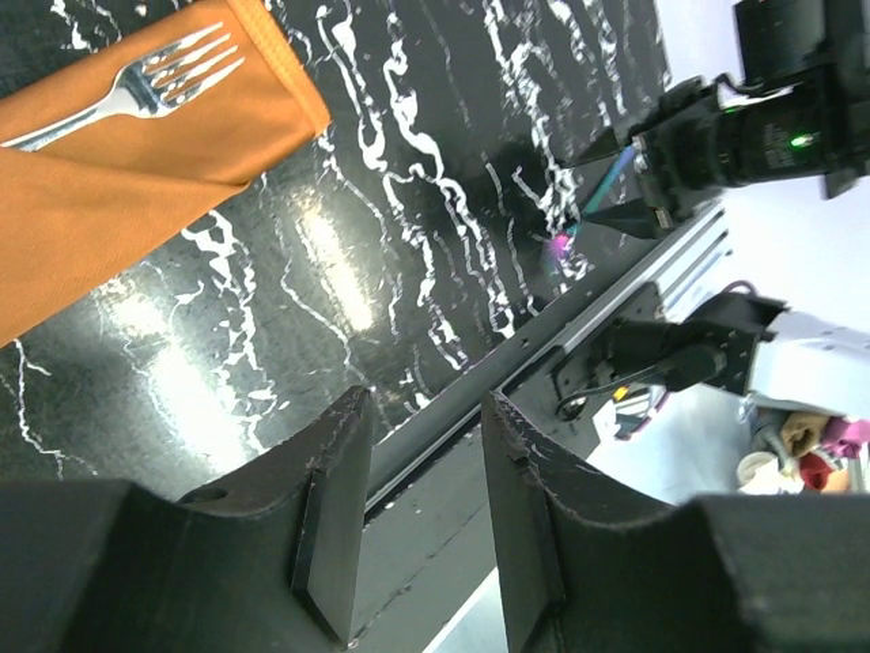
Exercise: find the lateral displacement from the fingertips to the cloth @ x=91, y=200.
Left 0.159 m
What's the forward offset of the cloth @ x=91, y=200 from the fingertips along the tool axis?
About 0.120 m
